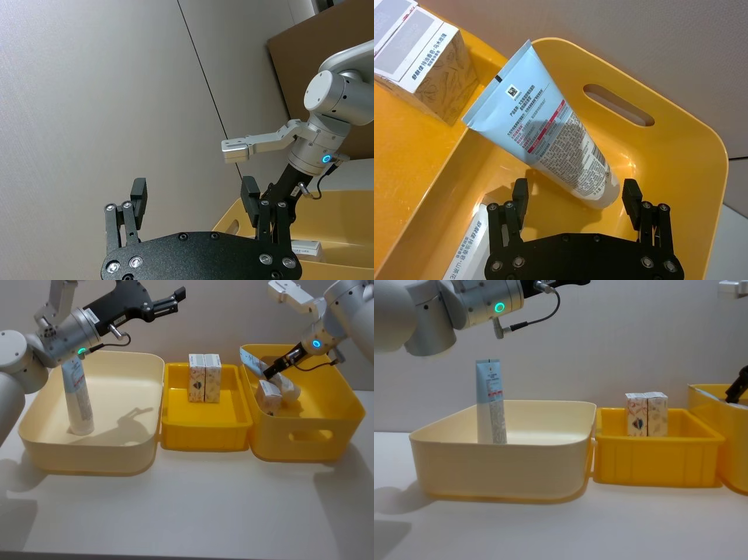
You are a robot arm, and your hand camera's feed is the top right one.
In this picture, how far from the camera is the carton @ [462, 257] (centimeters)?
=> ~15.1cm
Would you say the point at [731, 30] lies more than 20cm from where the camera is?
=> nope
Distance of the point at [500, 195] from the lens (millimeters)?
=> ~260mm
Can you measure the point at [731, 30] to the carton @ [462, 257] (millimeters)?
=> ~211mm
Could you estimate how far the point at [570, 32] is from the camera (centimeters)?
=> ~18.6cm
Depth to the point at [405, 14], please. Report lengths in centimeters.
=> ~16.7cm
